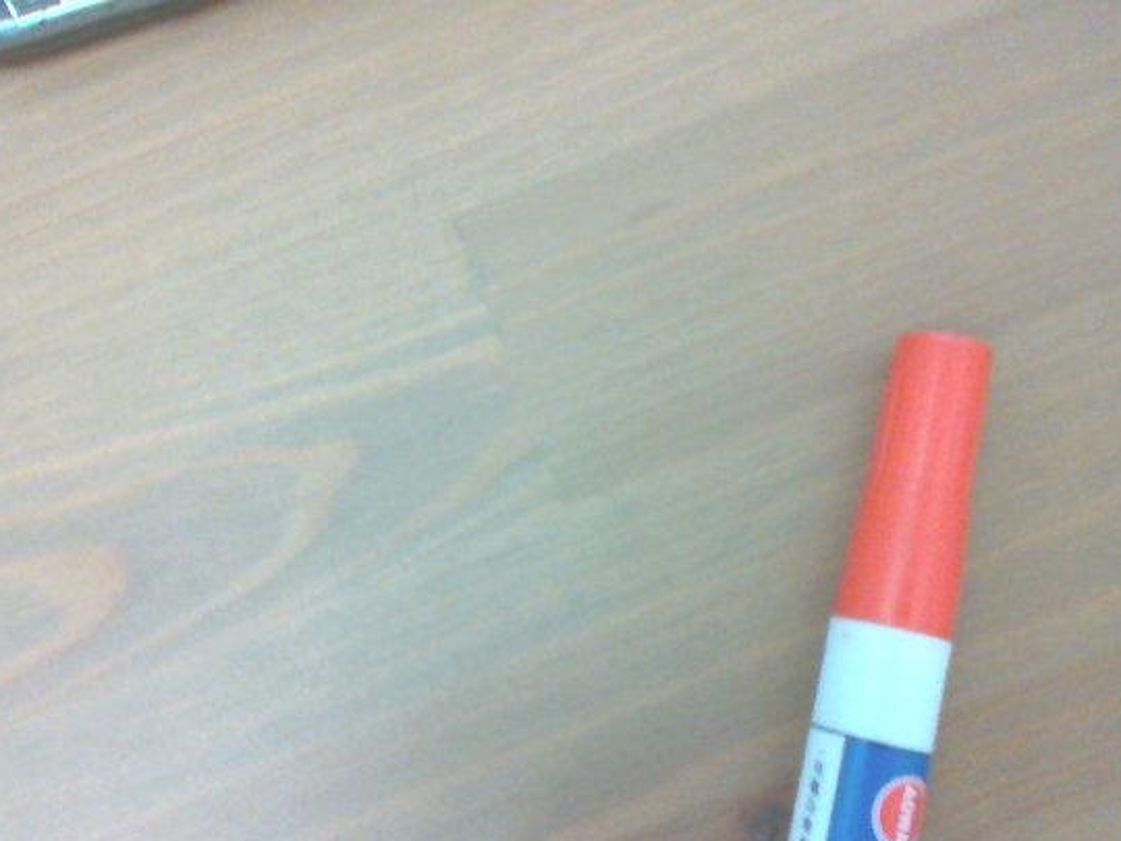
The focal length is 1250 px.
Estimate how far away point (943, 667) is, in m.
0.166
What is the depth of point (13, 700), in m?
0.182
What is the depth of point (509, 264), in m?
0.188
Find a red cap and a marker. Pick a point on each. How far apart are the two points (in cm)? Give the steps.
Red cap: at (910, 538), depth ≈ 16.7 cm
Marker: at (856, 829), depth ≈ 16.1 cm
Offset in the image plane ≈ 3.8 cm
Depth offset = 16.7 - 16.1 = 0.6 cm
Straight-line distance = sqrt(offset in the image plane^2 + depth offset^2) = sqrt(3.8^2 + 0.6^2) = 3.8 cm
